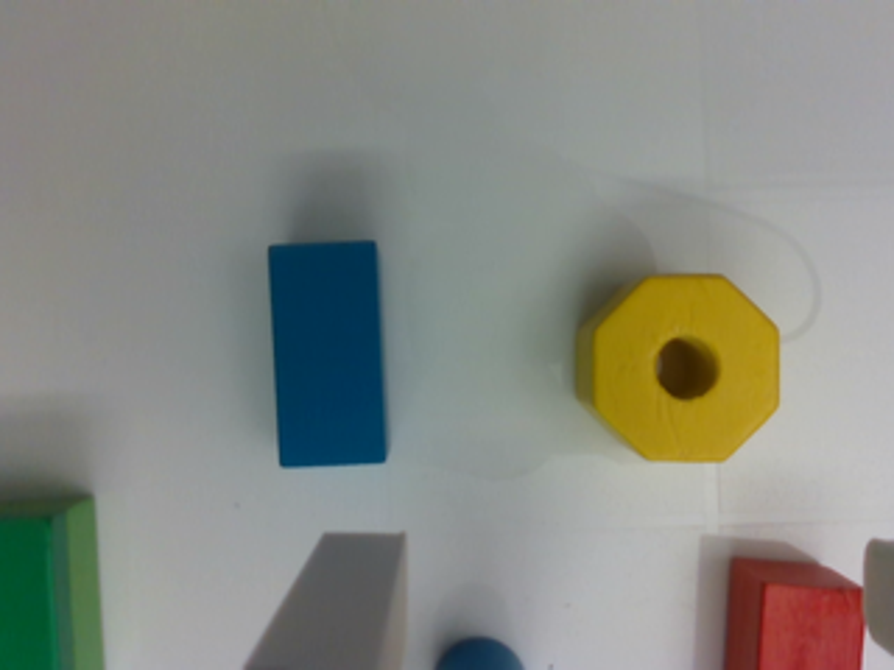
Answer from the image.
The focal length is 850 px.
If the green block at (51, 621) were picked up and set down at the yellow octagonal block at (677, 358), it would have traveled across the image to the right.
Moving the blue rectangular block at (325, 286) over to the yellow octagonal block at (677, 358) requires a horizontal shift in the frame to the right.
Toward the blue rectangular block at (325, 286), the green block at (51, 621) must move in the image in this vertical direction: up.
